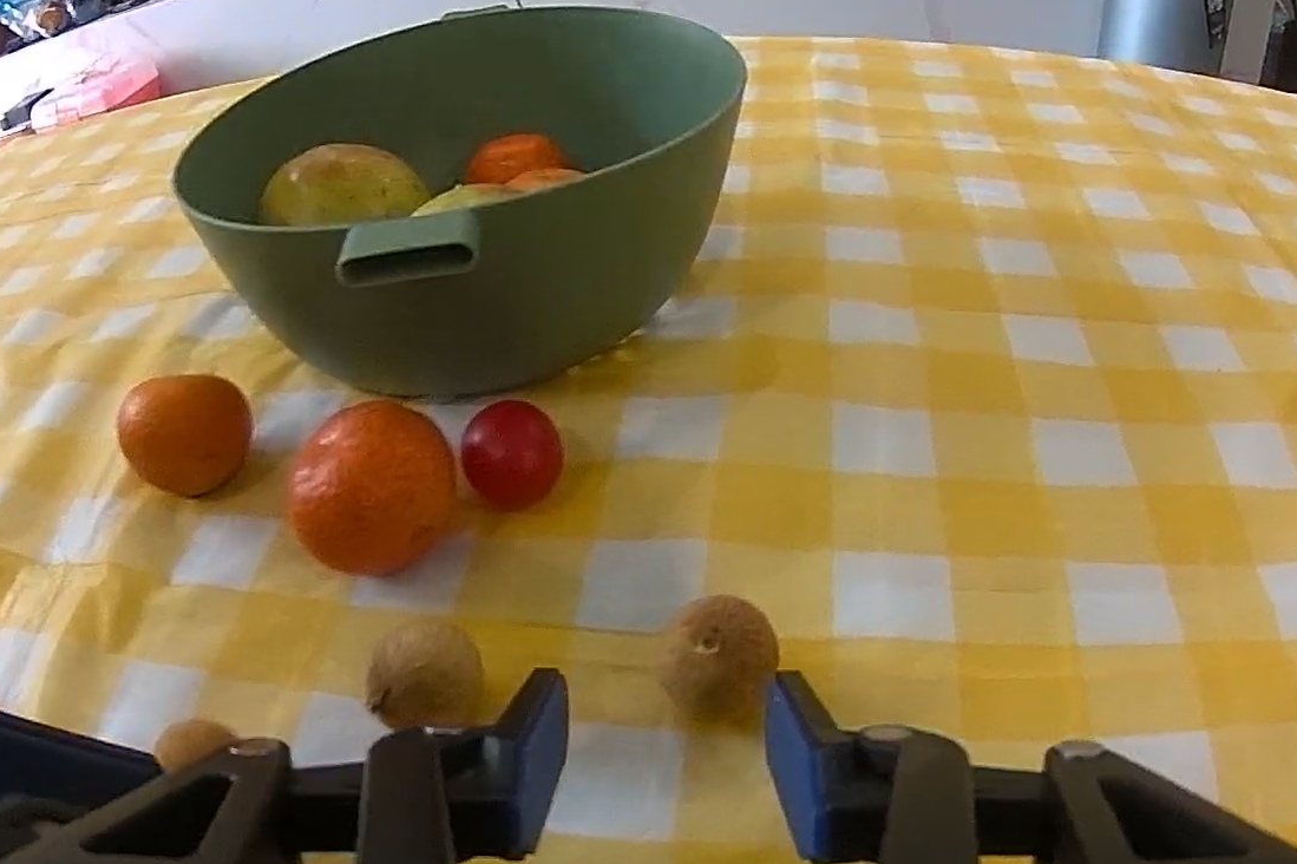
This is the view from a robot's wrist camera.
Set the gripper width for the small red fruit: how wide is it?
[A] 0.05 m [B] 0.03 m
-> [B]
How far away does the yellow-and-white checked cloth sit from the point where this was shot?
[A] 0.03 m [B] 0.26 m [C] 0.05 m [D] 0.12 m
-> [B]
